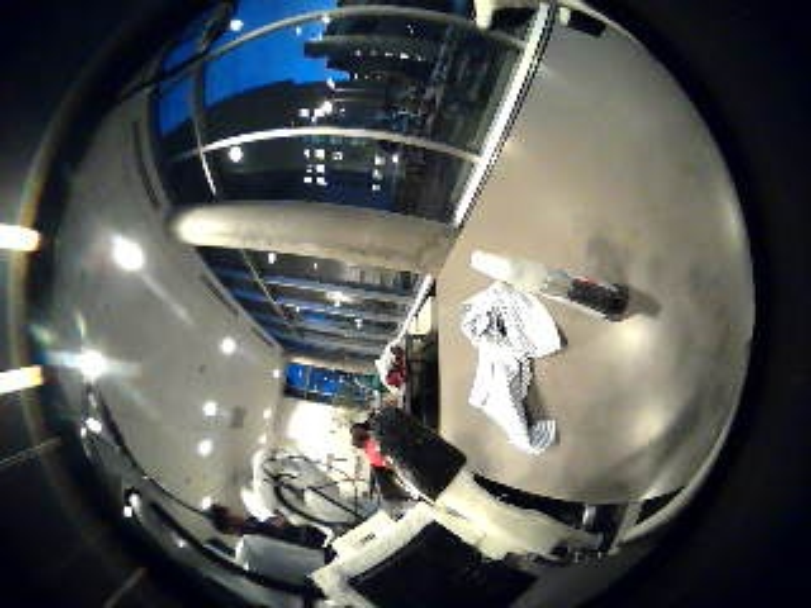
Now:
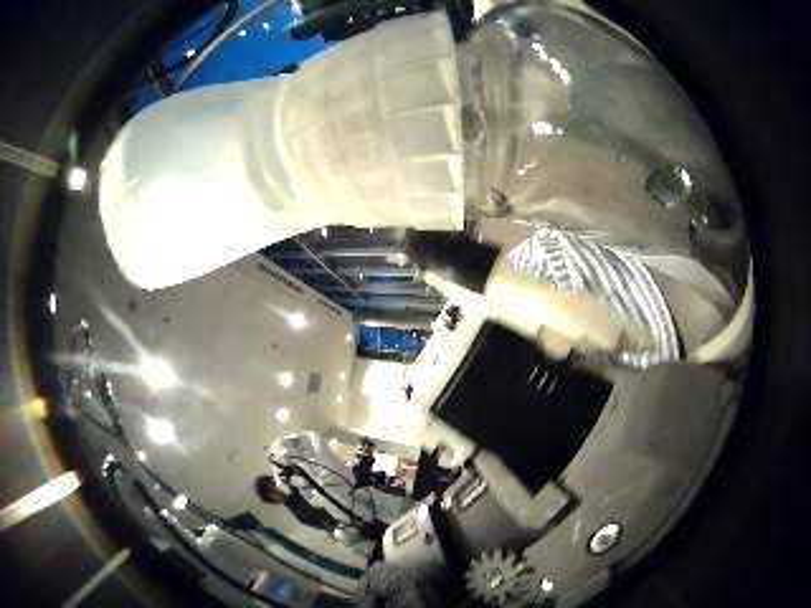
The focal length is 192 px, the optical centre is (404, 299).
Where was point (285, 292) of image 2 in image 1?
[220, 312]
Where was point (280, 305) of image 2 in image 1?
[212, 324]
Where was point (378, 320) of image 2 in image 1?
[309, 358]
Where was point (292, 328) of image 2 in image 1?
[222, 352]
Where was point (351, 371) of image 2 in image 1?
[276, 409]
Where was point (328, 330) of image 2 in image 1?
[257, 362]
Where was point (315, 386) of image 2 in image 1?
[239, 421]
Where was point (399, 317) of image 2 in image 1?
[331, 358]
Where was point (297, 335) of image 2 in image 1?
[226, 362]
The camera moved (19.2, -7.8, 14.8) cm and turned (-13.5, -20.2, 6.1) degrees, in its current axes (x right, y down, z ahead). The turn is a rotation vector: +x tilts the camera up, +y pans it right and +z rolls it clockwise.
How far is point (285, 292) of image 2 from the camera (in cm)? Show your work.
Match in image 1: (220, 312)
Lens distortion: too large to triangulate
Estimated depth ≈ 391.0 cm
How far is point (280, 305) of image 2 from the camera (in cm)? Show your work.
Match in image 1: (212, 324)
Lens distortion: too large to triangulate
Estimated depth ≈ 376.1 cm
